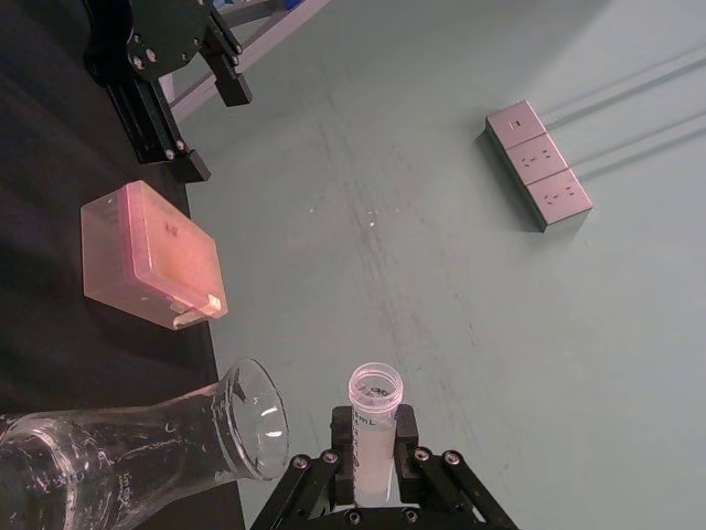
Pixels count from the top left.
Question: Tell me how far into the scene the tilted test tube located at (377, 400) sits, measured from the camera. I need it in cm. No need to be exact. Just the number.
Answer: 14

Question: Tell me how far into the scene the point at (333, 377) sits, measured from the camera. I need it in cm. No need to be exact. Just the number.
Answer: 78

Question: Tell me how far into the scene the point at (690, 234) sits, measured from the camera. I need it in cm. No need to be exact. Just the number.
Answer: 72

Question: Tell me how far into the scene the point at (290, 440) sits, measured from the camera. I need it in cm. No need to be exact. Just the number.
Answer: 76

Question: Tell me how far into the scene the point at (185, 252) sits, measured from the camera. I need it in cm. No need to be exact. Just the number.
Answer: 36

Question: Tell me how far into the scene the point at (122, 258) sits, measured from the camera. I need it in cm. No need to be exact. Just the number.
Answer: 31

